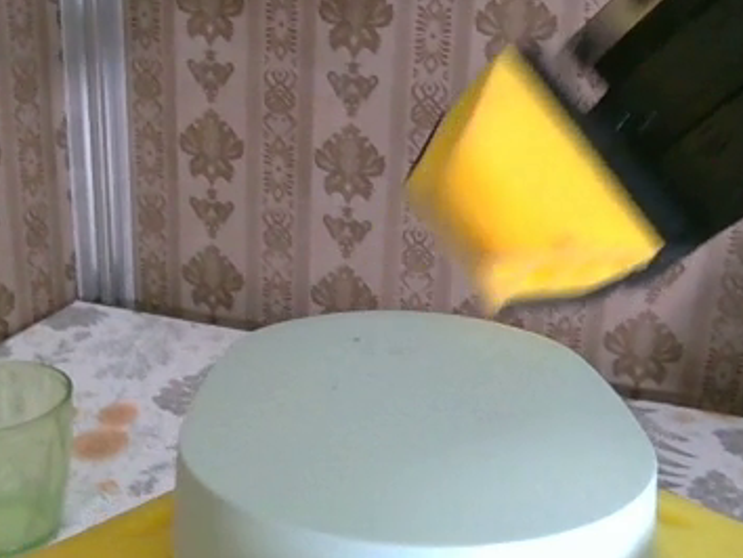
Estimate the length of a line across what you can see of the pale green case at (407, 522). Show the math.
Actual size ≈ 3.5 cm
Edge pixels: (175, 522), (655, 522)
Apparent size = 655 - 175 = 480 px
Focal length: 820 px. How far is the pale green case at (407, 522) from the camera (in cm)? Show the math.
Distance from the camera = focal length × actual size / apparent size = 820 × 3.5 / 480 = 6.0 cm
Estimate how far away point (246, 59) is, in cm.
75.8
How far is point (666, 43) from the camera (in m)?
0.190
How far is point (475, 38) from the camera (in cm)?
69.7
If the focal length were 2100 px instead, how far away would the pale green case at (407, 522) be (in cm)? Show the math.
Distance from the camera = focal length × actual size / apparent size = 2100 × 3.5 / 480 = 15.3 cm
